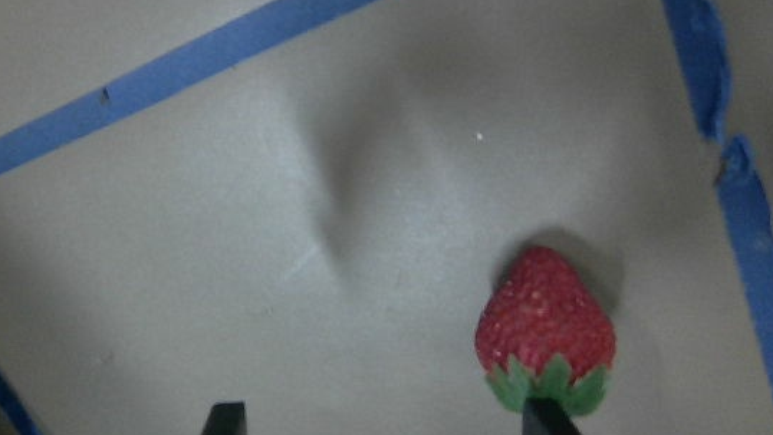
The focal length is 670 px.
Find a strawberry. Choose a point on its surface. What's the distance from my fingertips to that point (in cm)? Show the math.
Where the fingertips would meet: at (383, 433), depth ≈ 16.0 cm
Strawberry: at (546, 335), depth ≈ 15.1 cm
Forward = object depth - fingertip depth = 15.1 - 16.0 = -0.9 cm
Right of the fingertips ≈ 3.6 cm
Down from the fingertips ≈ -2.6 cm
Distance = √(forward² + right² + down²) = √((-0.9)² + 3.6² + (-2.6)²) = 4.5 cm
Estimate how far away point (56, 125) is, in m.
0.18
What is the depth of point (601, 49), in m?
0.15
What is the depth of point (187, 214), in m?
0.19
